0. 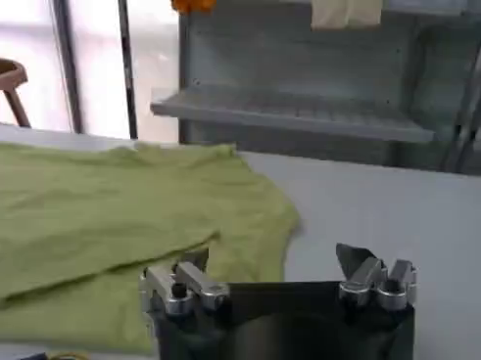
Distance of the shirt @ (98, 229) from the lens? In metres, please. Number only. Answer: 0.300
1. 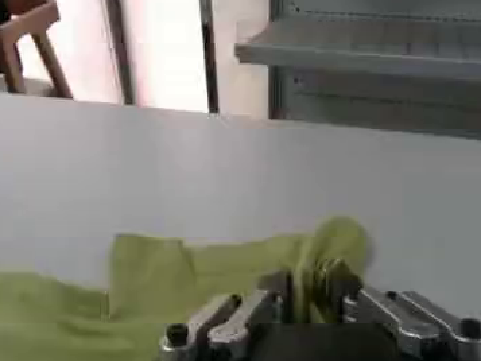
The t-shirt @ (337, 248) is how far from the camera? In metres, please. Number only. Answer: 0.244
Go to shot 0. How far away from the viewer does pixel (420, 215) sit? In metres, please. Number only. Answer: 0.350
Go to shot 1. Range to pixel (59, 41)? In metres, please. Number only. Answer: 1.925
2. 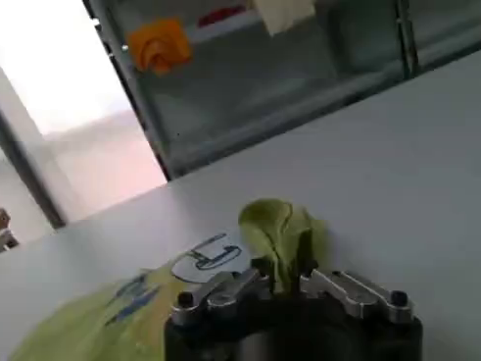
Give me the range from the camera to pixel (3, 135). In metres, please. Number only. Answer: 1.595
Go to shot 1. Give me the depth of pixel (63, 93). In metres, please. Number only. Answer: 1.556
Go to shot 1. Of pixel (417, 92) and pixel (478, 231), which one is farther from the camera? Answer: pixel (417, 92)
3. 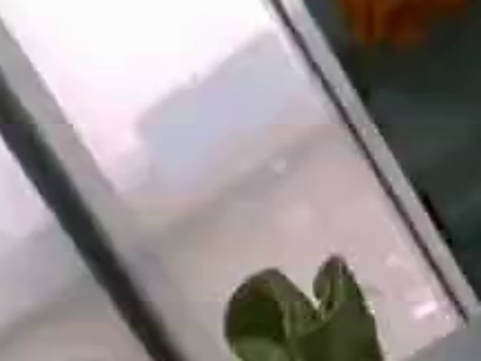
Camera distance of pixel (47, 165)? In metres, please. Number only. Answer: 1.828
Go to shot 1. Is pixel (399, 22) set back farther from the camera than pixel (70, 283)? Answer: yep
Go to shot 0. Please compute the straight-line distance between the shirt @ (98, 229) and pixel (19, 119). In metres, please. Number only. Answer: 1.531
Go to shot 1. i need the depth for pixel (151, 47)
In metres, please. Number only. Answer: 1.753
